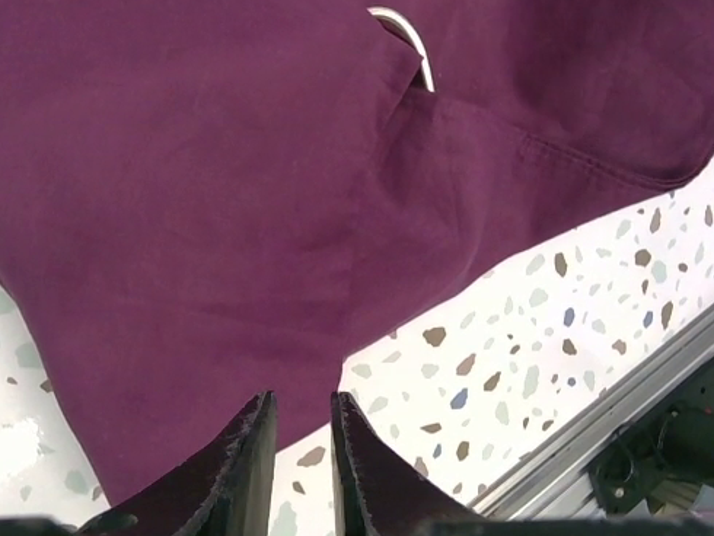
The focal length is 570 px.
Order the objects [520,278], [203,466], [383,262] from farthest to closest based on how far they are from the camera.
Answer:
[520,278]
[383,262]
[203,466]

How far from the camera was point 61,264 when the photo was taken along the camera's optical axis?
0.252m

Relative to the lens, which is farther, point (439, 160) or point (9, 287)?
point (439, 160)

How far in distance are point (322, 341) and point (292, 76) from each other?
141 mm

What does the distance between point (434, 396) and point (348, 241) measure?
151 millimetres

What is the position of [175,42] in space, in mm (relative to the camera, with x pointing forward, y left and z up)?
(274, 87, 108)

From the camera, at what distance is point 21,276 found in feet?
0.811

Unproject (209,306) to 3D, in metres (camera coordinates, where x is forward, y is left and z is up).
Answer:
(0.289, 0.076, -0.020)

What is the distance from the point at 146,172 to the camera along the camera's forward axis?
0.271 m

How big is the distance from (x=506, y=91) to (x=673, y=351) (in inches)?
12.26

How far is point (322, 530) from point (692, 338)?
15.87 inches

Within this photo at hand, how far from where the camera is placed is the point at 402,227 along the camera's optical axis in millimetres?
347

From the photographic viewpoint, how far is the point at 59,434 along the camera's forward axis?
0.298 metres

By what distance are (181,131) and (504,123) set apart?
0.667ft

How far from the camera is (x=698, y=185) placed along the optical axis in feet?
1.747

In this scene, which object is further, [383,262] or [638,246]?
[638,246]

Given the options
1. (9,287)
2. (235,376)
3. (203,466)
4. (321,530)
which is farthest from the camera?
(321,530)

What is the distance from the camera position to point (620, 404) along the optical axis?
0.513 m

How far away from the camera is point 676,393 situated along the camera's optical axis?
537mm

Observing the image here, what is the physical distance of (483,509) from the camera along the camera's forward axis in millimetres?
449

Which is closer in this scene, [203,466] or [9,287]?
[203,466]

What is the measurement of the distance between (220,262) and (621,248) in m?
0.356

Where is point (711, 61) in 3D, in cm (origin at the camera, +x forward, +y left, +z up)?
(34.0, -20.5, 11.9)
